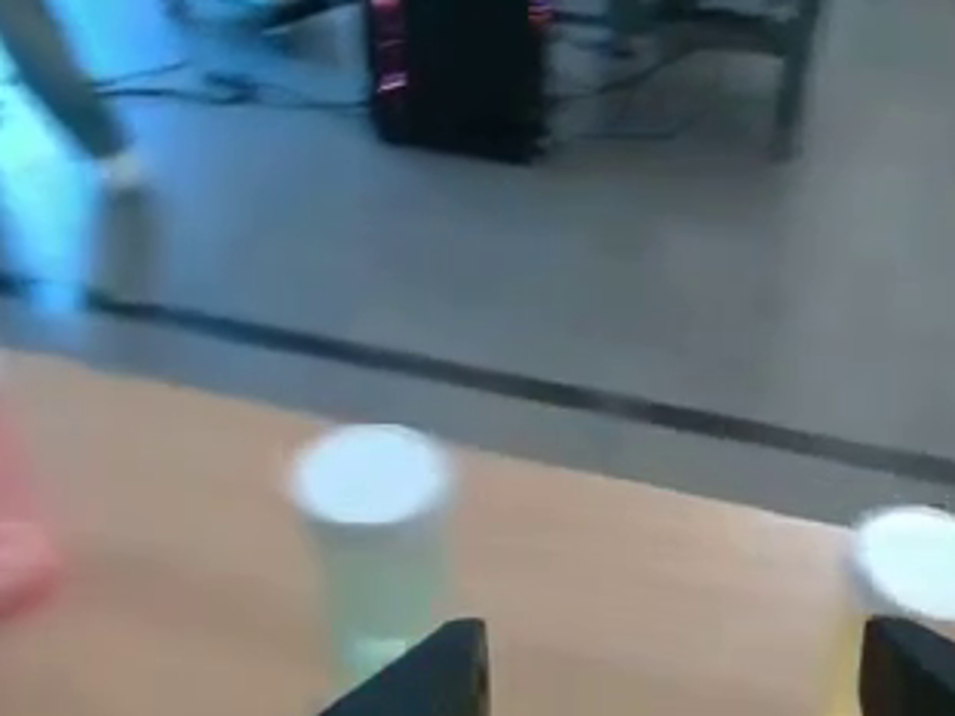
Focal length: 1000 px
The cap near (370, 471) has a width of 3 cm.
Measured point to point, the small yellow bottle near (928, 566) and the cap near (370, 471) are 9 cm apart.
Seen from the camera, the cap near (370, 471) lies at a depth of 17 cm.
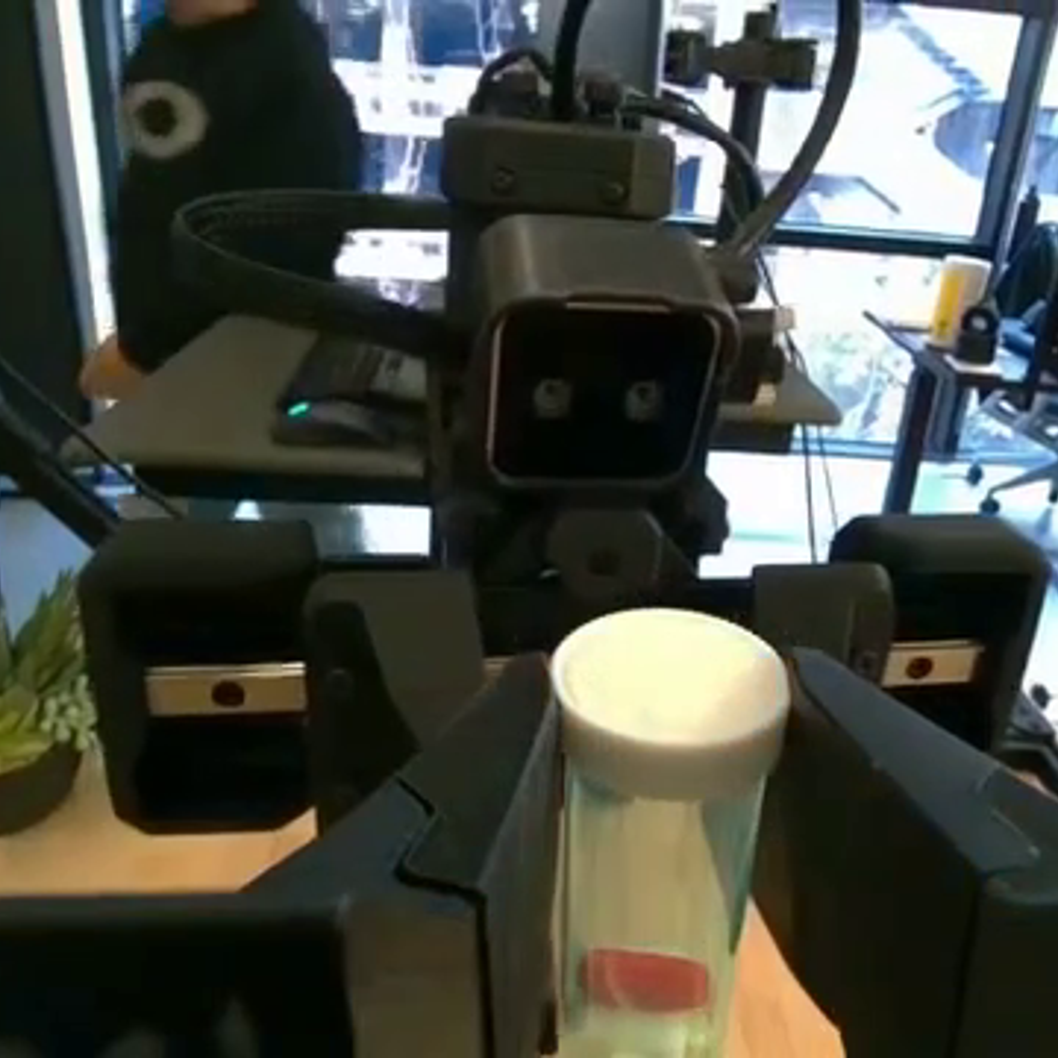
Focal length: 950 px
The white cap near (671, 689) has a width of 2 cm.
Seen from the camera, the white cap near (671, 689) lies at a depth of 9 cm.
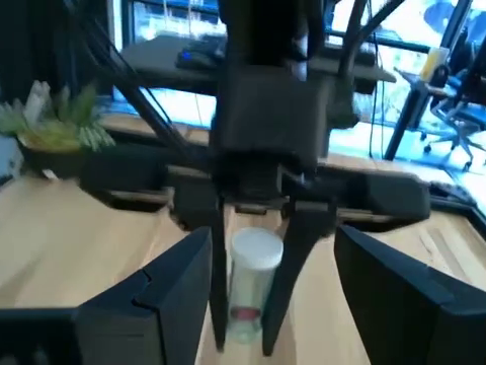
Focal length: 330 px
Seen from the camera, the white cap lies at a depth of 16 cm.
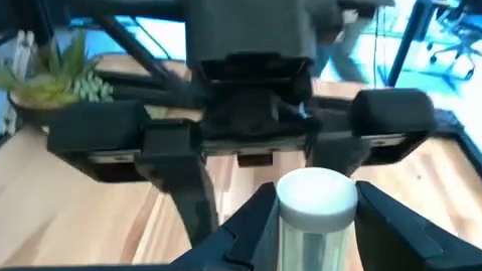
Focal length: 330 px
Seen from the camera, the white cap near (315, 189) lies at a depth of 10 cm.
